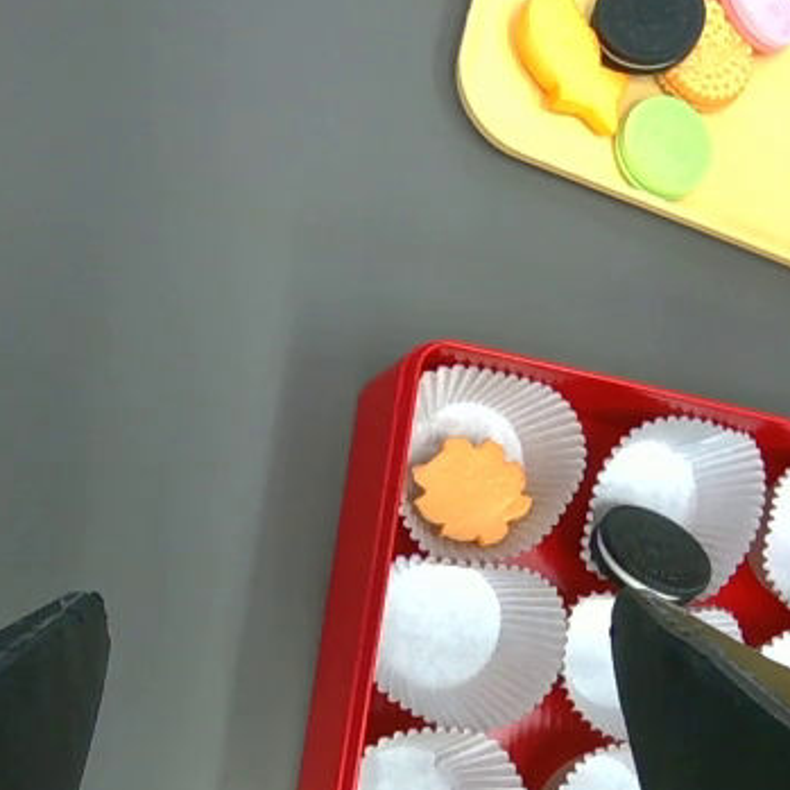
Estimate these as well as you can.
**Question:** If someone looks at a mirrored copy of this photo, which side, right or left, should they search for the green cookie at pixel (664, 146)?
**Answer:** Left

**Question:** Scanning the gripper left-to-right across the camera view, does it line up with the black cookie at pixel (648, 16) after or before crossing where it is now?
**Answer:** After

